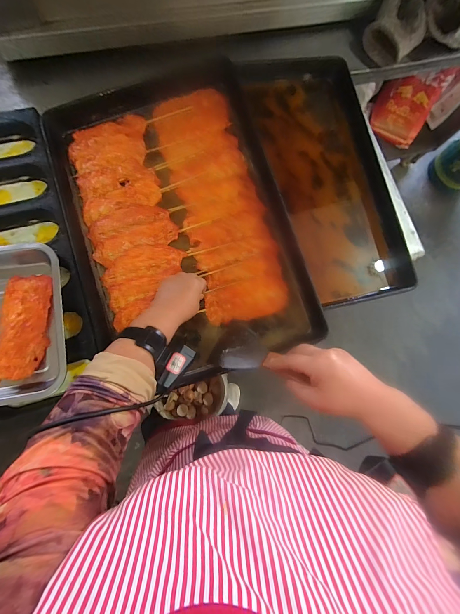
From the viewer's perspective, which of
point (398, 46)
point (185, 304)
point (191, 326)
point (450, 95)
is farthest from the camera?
point (450, 95)

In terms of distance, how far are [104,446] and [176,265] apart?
0.34 metres

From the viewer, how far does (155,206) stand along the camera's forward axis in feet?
1.78

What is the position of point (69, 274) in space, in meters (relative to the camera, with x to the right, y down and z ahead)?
(-0.300, -0.060, 0.489)

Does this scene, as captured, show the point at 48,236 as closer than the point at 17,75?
Yes

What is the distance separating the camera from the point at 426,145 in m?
1.48

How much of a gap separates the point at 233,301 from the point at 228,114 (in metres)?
0.41

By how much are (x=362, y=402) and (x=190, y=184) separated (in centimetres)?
49.8

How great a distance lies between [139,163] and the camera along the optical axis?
1.815 feet

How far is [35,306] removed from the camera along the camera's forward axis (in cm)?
45.7

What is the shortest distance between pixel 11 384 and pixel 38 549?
333 millimetres

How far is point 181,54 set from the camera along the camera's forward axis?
2.488 ft

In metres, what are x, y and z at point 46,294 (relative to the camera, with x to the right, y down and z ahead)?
(-0.324, -0.023, 0.464)

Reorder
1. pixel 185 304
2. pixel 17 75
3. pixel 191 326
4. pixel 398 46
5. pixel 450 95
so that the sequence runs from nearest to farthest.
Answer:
pixel 185 304, pixel 191 326, pixel 17 75, pixel 398 46, pixel 450 95

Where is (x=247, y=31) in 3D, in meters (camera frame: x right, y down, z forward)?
(0.050, -0.786, 0.749)

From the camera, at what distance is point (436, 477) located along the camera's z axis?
0.28m

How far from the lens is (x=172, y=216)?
1.766 ft

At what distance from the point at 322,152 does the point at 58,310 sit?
674 millimetres

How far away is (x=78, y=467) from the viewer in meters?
0.24

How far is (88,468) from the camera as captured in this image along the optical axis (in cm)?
24.5

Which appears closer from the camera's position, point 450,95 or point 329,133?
point 329,133

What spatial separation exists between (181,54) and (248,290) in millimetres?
760

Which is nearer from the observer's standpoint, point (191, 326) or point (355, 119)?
point (191, 326)
